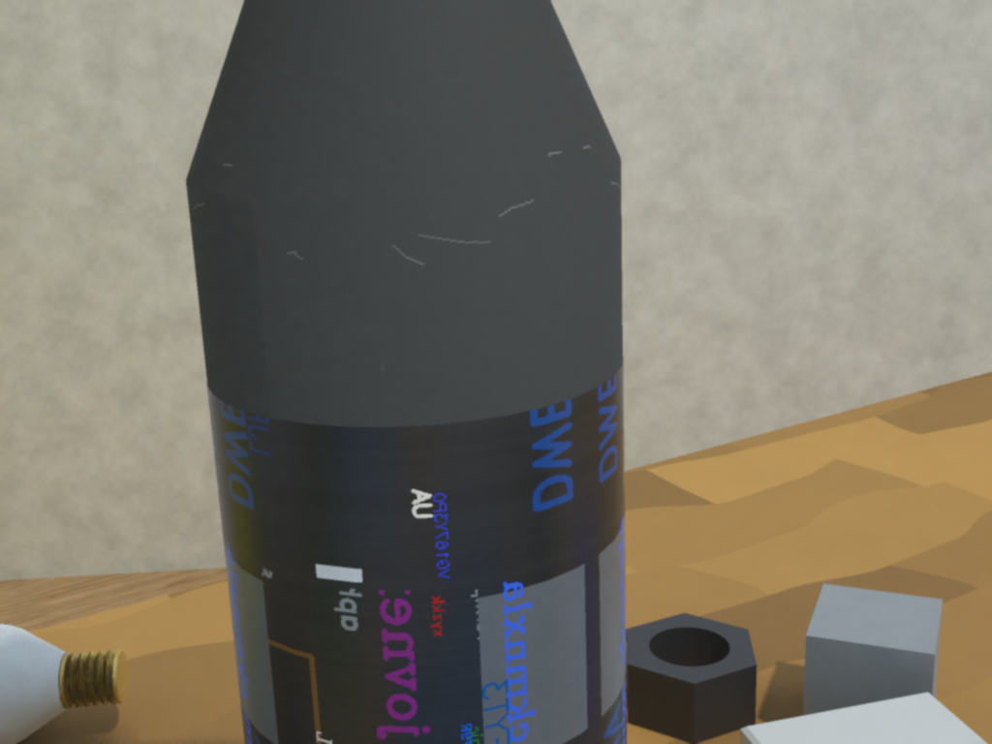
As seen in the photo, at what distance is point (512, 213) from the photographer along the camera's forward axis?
0.192 metres

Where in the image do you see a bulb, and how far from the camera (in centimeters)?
[51, 682], 37.6 centimeters

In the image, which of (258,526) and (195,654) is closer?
(258,526)

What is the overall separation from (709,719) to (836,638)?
45 millimetres

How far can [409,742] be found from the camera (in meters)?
0.212

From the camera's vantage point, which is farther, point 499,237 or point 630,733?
point 630,733

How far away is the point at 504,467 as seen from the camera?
20.1 cm

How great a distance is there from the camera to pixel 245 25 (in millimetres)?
202

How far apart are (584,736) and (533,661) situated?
23mm

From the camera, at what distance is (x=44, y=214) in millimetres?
2390

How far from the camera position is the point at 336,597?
0.207 meters

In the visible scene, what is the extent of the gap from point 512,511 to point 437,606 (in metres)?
0.020

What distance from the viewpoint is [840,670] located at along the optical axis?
0.361m

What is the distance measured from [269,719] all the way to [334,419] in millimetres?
63

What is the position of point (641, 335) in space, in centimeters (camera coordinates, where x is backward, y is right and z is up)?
(-252.4, 29.3, 7.3)

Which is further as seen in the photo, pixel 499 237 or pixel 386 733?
pixel 386 733

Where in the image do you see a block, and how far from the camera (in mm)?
(870,648), 355 mm

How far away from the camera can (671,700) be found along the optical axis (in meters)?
0.373

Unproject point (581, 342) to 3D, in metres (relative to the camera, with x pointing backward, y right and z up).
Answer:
(-0.206, 0.014, 0.005)
